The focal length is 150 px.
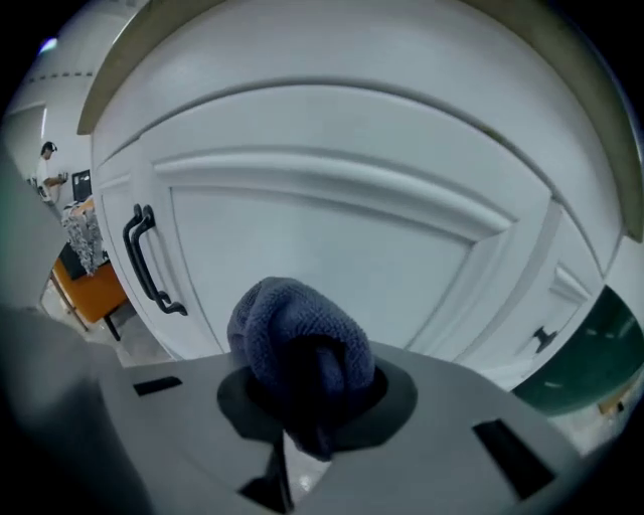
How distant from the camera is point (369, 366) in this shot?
5.9 centimetres

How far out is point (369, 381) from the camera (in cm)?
5.7

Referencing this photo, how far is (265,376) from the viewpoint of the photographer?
54 mm
